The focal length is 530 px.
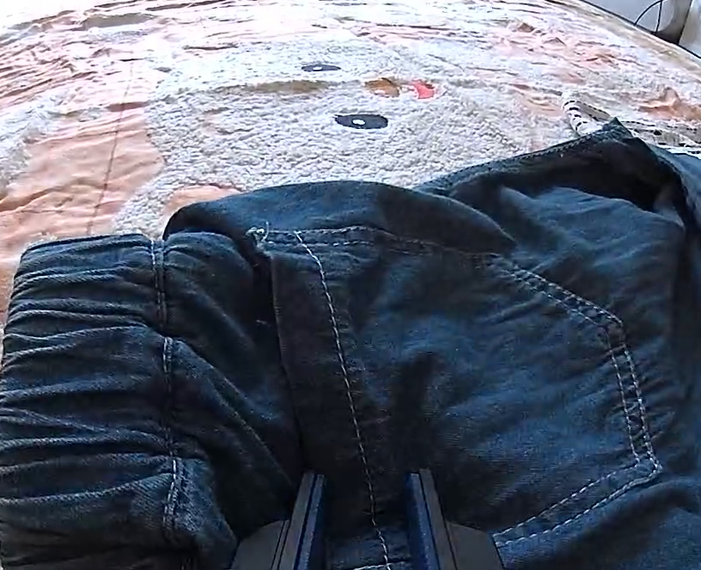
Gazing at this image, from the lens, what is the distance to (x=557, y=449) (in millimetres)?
124

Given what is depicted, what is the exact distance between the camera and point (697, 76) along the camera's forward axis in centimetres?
61.8

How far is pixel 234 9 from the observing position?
571 millimetres

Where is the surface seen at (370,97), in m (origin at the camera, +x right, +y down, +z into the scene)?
(0.013, -0.130, 0.350)

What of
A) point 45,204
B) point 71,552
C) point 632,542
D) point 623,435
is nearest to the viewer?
point 71,552

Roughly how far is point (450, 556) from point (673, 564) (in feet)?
0.236

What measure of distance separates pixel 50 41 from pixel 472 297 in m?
0.591

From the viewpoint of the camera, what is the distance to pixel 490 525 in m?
0.111

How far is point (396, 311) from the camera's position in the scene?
0.142 m

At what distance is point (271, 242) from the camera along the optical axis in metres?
0.137

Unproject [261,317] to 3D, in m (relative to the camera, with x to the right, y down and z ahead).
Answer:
(-0.021, 0.008, 0.127)

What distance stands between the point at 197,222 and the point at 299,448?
0.071 meters

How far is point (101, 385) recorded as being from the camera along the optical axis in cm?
9.6

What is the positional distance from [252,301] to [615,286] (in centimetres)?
12.0

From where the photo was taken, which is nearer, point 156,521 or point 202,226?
point 156,521

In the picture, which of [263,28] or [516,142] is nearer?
[516,142]

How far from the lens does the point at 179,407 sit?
10.0 cm

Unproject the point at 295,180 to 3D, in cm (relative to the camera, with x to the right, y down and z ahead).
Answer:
(-2.7, -5.2, 25.9)

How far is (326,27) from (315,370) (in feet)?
1.587

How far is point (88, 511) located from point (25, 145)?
0.285 m

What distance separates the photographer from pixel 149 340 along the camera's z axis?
4.13 inches

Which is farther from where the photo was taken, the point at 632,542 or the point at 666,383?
the point at 666,383

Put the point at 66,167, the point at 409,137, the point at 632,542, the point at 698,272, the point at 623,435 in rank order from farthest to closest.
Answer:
the point at 409,137, the point at 66,167, the point at 698,272, the point at 623,435, the point at 632,542
